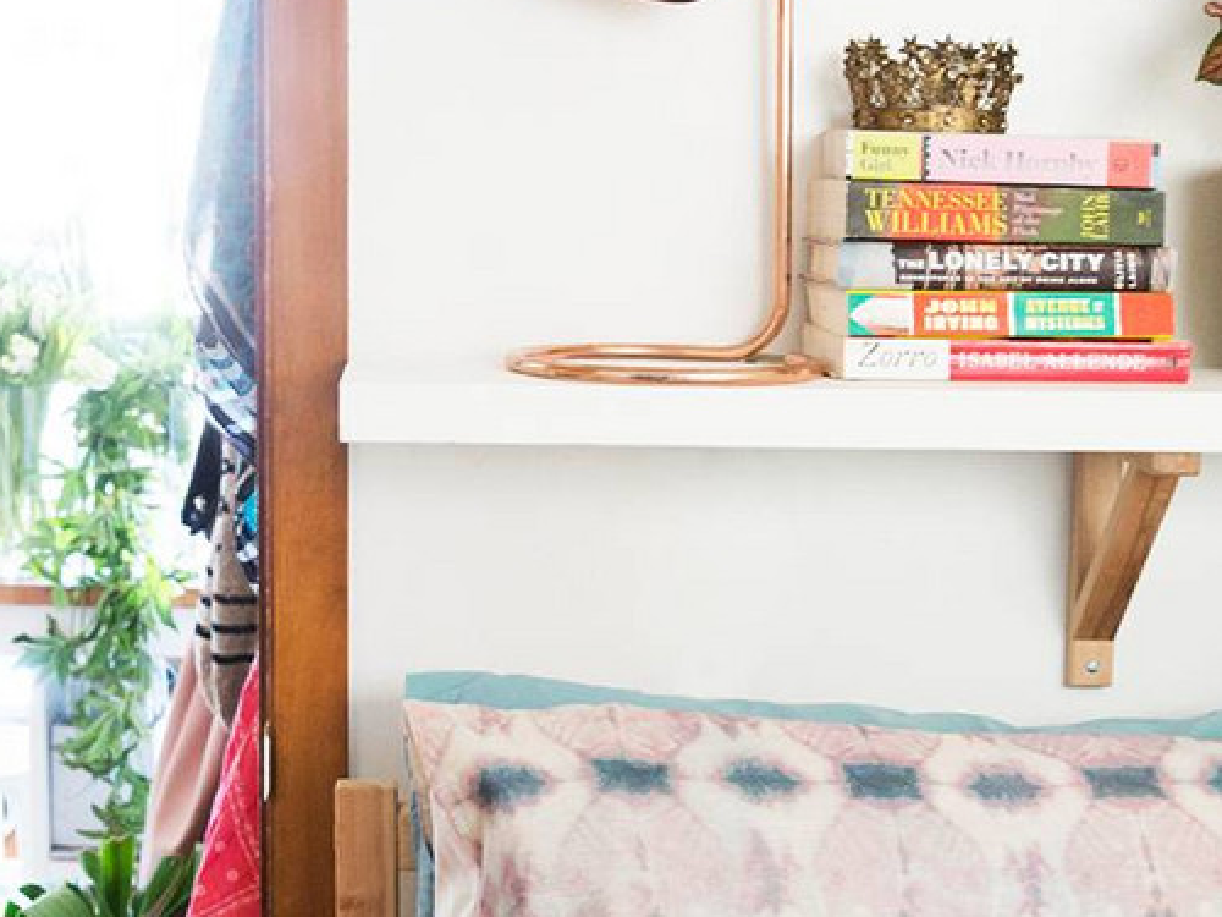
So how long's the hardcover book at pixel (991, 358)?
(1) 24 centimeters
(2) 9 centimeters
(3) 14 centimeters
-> (1) 24 centimeters
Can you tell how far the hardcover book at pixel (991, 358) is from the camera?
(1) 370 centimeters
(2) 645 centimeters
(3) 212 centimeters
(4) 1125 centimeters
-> (3) 212 centimeters
